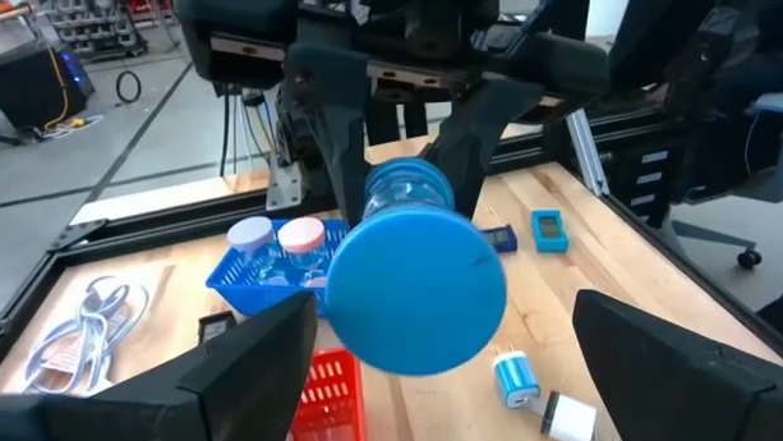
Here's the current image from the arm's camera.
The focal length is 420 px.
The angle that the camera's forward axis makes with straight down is 54 degrees.
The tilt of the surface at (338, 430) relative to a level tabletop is 2 degrees.
